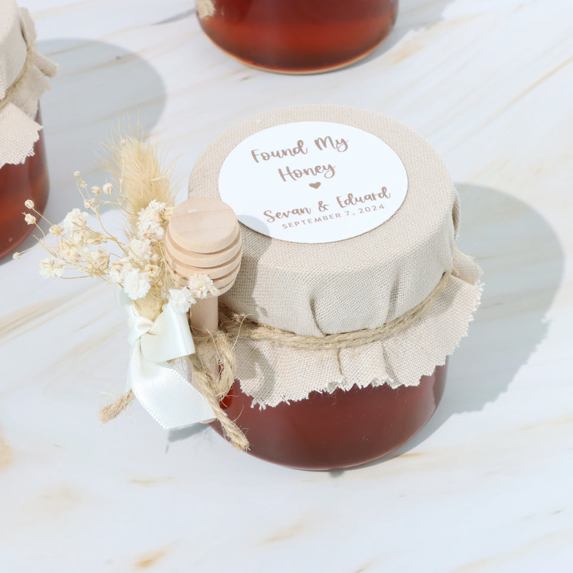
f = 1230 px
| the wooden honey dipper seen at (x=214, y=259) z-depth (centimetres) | 27.3 |
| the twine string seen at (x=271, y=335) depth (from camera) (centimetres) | 30.5 |
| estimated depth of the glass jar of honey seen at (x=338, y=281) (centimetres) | 29.1 |
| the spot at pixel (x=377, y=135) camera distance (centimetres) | 32.5 |
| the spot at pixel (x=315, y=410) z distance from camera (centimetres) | 32.2 |
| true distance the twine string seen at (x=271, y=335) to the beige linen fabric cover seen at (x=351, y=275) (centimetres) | 2.8 |
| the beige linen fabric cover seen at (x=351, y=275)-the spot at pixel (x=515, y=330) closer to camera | beige linen fabric cover seen at (x=351, y=275) |
